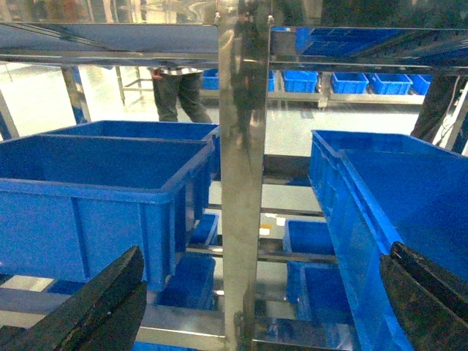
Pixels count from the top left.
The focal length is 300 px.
the blue box seen at (85, 199) less than 200 mm from the end effector fingertips
Yes or no?
no
